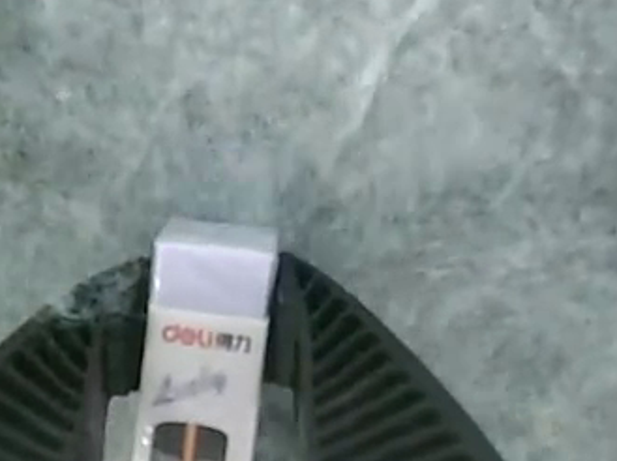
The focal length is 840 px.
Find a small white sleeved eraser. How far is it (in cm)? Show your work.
Pixel: (197, 396)
Opposite edges: (139, 408), (258, 422)
Size in pixels = √((258 - 139)² + (422 - 408)²) = 120 px
True size ≈ 1.7 cm
Depth = focal length × true size / size in pixels = 840 × 1.7 / 120 = 11.9 cm
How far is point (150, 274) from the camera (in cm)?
12.5
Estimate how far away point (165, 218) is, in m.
0.15
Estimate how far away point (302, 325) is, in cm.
11.7
